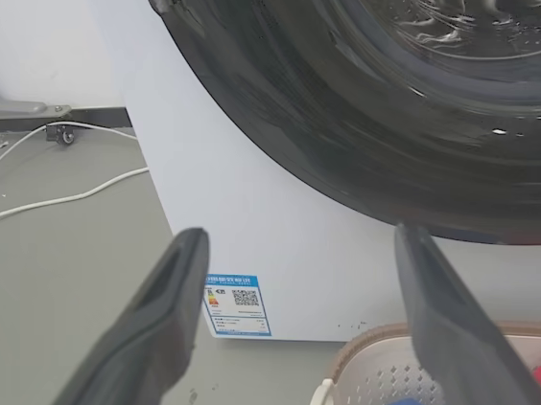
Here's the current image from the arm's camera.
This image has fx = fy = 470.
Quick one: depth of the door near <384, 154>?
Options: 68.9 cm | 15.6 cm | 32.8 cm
32.8 cm
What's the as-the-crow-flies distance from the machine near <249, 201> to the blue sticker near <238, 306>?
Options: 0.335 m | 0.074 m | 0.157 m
0.157 m
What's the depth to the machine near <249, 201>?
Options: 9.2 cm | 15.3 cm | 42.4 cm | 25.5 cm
42.4 cm
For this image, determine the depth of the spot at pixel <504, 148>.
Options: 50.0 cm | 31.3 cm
31.3 cm
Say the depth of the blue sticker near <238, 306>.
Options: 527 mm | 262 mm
527 mm
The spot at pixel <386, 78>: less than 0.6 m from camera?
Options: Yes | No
Yes
